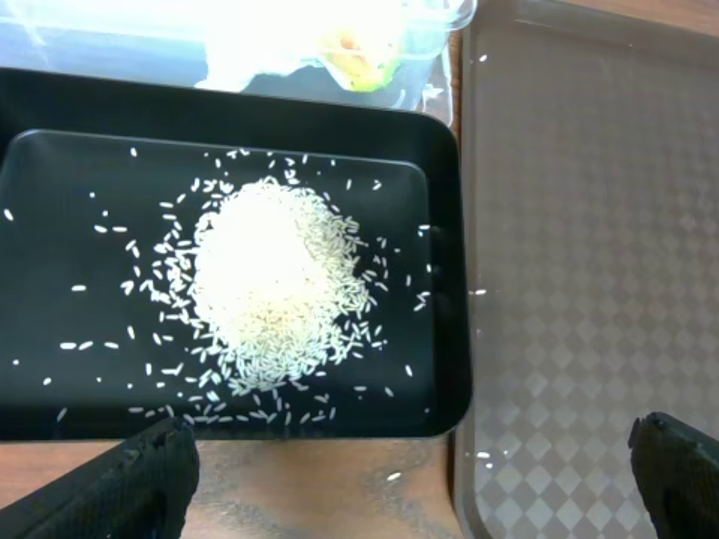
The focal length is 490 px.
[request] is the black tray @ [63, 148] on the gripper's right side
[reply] no
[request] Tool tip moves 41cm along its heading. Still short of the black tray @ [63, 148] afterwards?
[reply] no
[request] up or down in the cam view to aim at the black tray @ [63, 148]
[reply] up
